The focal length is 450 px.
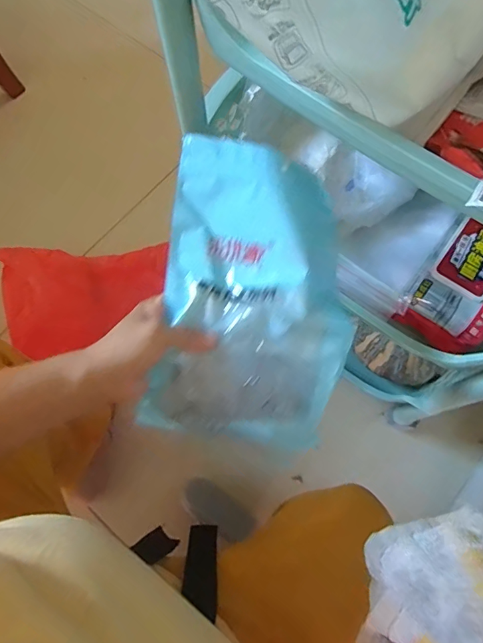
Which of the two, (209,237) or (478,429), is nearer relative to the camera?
(209,237)

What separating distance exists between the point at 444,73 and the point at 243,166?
0.171 meters

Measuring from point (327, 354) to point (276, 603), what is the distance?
0.841 feet

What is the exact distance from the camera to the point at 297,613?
1.472 ft

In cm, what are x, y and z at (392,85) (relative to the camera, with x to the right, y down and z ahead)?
(9.0, -14.1, 26.0)

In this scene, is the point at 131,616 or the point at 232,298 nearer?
the point at 131,616

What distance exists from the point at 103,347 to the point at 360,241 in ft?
1.101

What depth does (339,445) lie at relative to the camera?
779 mm

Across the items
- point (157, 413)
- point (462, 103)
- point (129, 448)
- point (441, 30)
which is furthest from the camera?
point (129, 448)

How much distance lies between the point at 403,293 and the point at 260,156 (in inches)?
8.99

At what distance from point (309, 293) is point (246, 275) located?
5.9 cm

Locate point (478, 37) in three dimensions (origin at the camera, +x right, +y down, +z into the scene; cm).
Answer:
(14.0, -16.8, 25.7)

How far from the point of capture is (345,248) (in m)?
0.539

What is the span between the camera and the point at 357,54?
0.817 feet

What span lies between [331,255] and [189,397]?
18.8 centimetres

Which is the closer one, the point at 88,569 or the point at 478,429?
the point at 88,569

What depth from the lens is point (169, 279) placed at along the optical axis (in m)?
0.406

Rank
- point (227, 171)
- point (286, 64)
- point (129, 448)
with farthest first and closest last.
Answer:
1. point (129, 448)
2. point (227, 171)
3. point (286, 64)

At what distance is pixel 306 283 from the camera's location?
0.383m

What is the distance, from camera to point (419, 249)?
512mm

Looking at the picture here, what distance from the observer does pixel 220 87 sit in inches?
18.16

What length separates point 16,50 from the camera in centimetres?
106.8

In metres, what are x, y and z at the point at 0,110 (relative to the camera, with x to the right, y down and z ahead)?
(-0.544, -0.478, 0.981)
